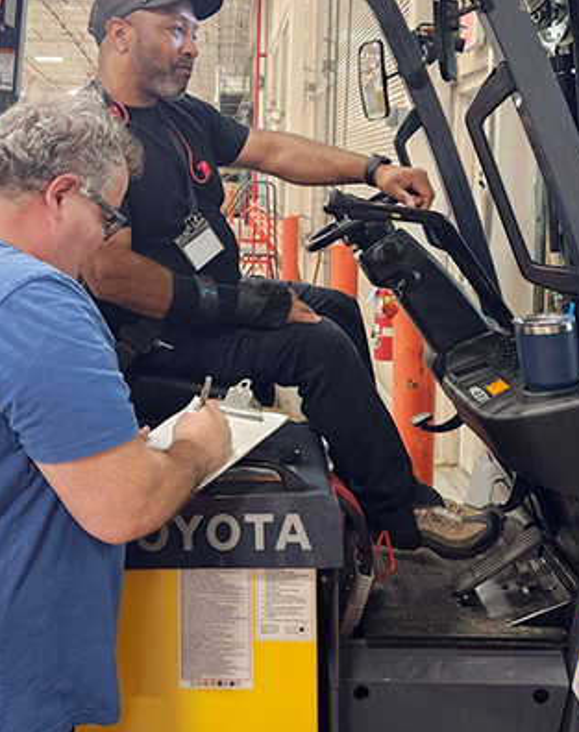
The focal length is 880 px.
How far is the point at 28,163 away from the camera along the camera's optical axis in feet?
5.03

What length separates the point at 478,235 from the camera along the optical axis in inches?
107

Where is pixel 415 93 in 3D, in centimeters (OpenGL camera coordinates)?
(39, 84, -270)

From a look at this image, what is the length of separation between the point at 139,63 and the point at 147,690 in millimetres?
1676

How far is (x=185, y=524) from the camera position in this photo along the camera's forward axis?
6.16ft

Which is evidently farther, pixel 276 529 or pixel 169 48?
pixel 169 48

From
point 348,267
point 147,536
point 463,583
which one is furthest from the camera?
point 348,267

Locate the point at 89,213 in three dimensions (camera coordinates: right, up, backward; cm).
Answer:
(-37, 29, -161)

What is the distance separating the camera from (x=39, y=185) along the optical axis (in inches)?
61.2

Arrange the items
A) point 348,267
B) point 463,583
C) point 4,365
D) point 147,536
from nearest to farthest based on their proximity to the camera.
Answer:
point 4,365, point 147,536, point 463,583, point 348,267

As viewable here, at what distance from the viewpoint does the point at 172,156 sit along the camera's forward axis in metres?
2.49

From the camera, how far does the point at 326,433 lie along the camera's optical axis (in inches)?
94.6

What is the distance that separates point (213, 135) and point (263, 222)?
10.2m

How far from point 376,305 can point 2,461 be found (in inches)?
143

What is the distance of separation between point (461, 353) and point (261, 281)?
61 cm

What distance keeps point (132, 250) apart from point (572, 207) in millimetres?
1136

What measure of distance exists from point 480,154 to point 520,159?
162 centimetres

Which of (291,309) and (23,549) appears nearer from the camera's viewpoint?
(23,549)

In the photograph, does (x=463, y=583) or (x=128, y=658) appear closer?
(x=128, y=658)

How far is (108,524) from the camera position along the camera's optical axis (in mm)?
1458

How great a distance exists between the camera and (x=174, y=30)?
247cm

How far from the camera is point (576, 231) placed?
1.78m

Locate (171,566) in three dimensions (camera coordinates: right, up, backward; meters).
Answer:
(-0.26, -0.43, -1.90)
